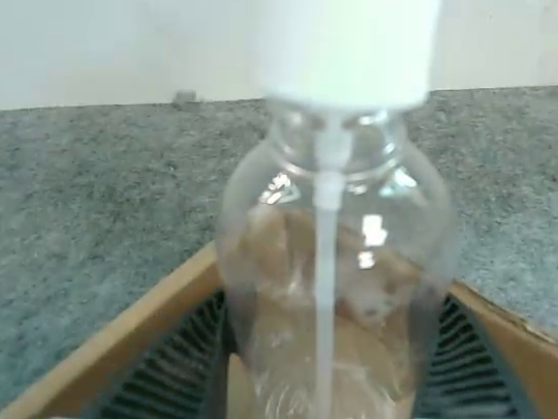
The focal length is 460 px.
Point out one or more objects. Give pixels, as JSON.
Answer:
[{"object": "capped bottle", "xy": [337, 261]}]

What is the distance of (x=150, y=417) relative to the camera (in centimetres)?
8.3

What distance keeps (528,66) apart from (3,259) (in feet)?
0.931

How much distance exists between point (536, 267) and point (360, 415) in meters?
0.106

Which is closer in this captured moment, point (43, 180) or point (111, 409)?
point (111, 409)

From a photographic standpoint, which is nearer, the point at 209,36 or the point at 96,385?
the point at 96,385

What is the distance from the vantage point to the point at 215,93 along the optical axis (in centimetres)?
26.6

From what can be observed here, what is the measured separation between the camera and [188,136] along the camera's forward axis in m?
0.245

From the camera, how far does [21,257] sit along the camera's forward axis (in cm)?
19.5

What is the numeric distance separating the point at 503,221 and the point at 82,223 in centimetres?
18.1

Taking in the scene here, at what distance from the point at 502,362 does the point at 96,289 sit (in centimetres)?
14.5

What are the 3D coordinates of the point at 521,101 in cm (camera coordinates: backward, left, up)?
(-25.8, -13.8, 6.1)

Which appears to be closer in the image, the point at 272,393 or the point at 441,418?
the point at 441,418

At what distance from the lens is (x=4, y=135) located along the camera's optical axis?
0.250 m

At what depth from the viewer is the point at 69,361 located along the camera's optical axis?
0.118 meters

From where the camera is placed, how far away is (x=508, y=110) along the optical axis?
0.252 metres

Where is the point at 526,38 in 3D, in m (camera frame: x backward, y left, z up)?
(-0.251, -0.138, 0.095)

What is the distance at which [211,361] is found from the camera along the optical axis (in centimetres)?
9.9
